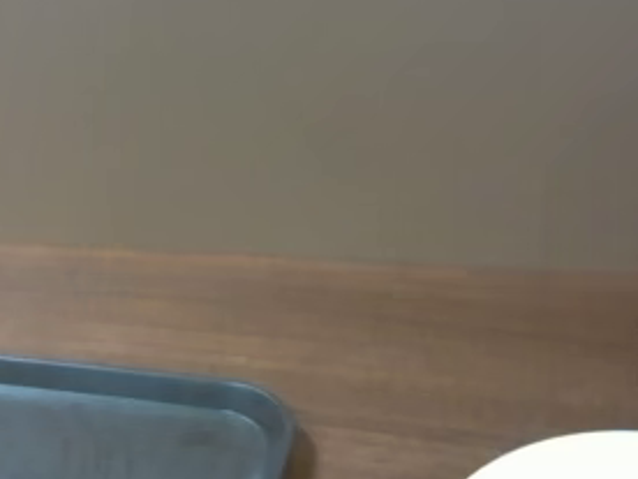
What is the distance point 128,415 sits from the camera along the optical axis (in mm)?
428

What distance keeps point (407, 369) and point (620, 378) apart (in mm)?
124

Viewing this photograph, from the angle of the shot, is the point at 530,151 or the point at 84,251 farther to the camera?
the point at 84,251

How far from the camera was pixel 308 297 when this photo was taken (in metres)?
0.575

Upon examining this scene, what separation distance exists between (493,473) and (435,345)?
23.0 centimetres

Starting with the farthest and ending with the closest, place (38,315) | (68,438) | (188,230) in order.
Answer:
(188,230) > (38,315) > (68,438)

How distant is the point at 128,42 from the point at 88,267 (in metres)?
0.191

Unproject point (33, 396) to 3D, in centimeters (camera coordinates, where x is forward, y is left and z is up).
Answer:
(44.1, 17.7, -9.8)

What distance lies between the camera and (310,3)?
562 millimetres

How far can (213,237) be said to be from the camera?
0.648 metres

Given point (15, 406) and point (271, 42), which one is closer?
point (15, 406)

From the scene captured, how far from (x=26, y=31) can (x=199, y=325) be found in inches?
11.35

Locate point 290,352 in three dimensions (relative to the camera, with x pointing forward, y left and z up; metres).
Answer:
(0.501, 0.021, -0.076)

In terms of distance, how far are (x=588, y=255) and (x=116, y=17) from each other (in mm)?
407

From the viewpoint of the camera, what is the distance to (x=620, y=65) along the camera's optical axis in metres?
0.550

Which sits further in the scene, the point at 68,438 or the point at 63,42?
the point at 63,42

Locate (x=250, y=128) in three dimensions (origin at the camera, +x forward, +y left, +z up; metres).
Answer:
(0.605, 0.057, 0.088)

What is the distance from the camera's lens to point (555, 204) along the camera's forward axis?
594 millimetres

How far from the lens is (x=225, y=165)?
62.2cm

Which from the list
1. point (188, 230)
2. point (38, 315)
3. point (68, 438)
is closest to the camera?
point (68, 438)

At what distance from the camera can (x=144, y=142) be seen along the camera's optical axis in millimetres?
624

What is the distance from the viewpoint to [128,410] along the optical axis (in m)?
0.430

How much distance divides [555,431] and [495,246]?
0.698 ft
